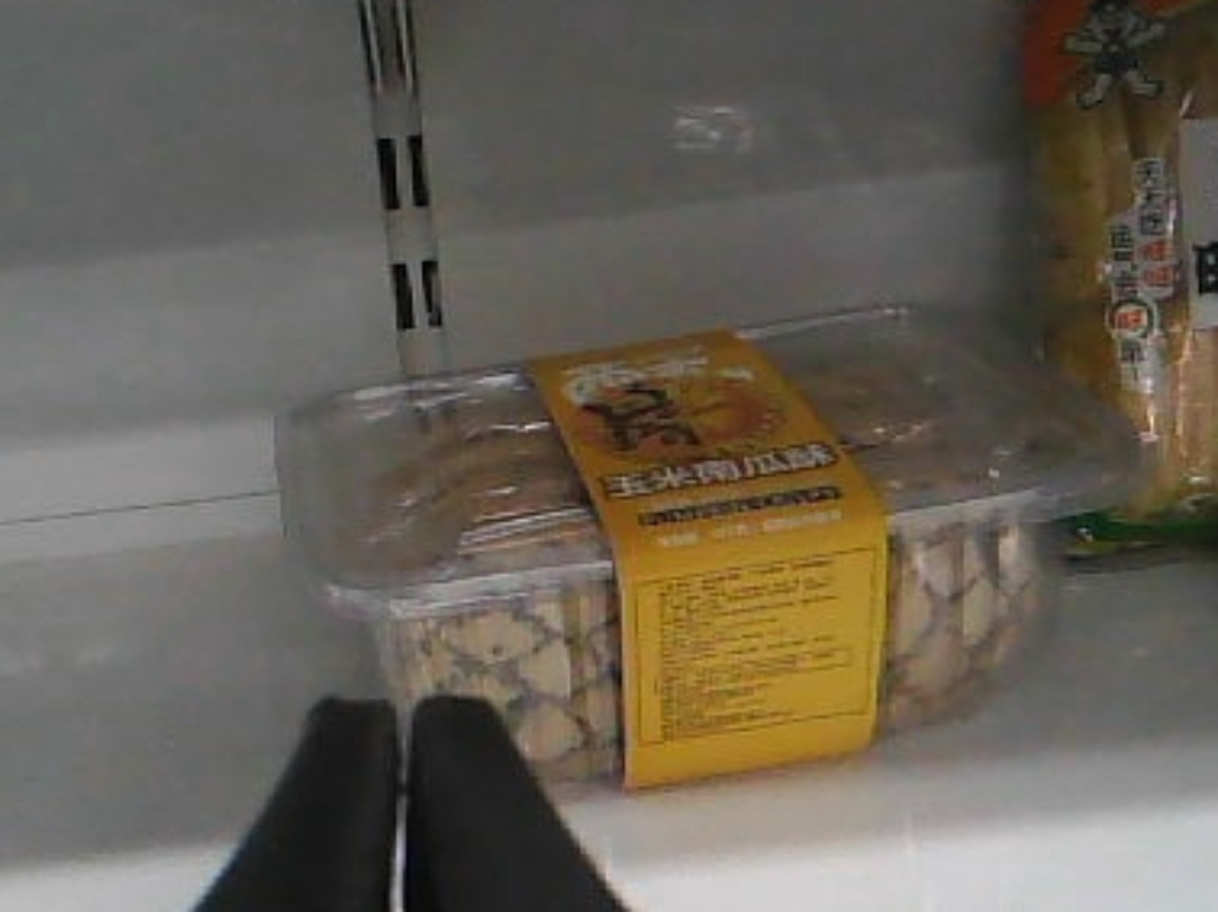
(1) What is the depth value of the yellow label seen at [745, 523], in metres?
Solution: 0.425
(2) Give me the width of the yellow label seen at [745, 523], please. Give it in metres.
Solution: 0.072
